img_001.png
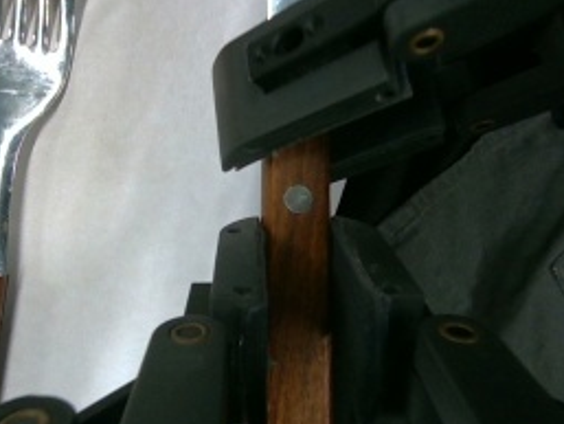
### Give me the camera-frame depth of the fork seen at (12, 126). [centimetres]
Approx. 13.2 cm

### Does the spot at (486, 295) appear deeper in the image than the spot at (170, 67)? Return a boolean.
True

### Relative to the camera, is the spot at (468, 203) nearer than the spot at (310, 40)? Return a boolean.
False

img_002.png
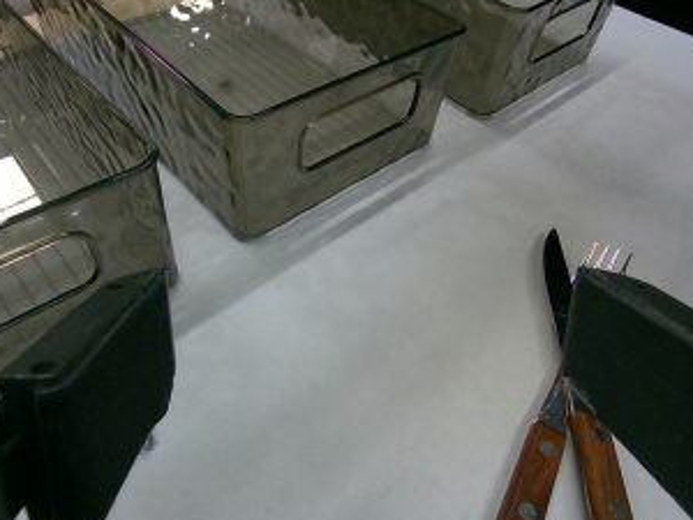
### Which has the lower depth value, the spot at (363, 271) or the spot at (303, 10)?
The spot at (363, 271)

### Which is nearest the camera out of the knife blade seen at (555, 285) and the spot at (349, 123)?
The knife blade seen at (555, 285)

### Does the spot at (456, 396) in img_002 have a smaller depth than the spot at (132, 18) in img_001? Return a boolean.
False

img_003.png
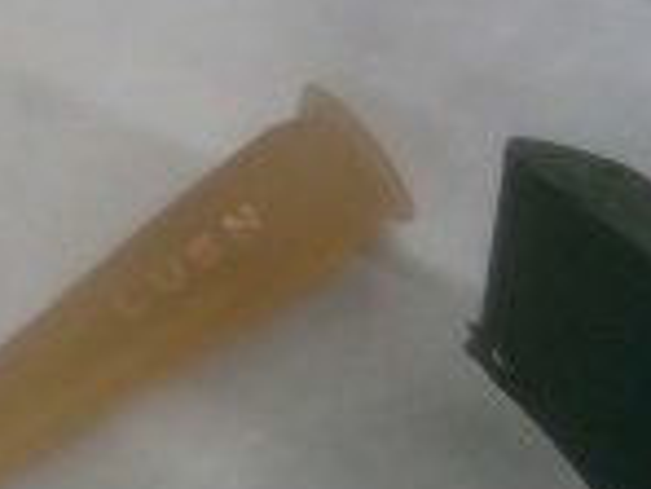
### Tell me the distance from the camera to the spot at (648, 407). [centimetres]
Approx. 8.4 cm

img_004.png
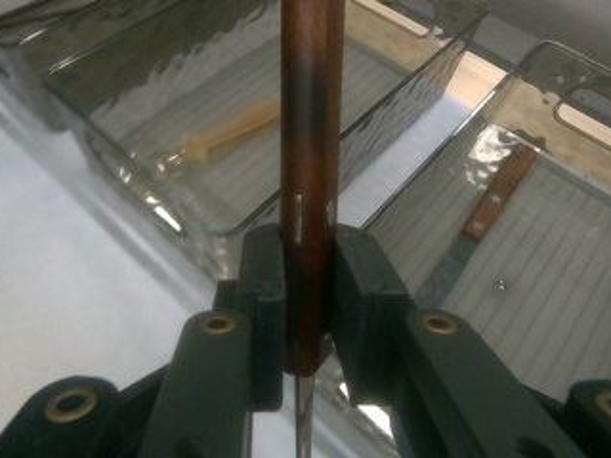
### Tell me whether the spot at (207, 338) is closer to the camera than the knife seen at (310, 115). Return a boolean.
True

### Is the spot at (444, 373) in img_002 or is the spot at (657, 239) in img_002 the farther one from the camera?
The spot at (657, 239) in img_002

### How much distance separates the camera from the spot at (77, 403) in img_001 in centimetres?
Approx. 14.1 cm

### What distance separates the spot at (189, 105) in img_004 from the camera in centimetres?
Approx. 32.1 cm

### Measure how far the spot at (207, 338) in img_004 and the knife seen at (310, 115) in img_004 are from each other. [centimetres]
Approx. 4.8 cm

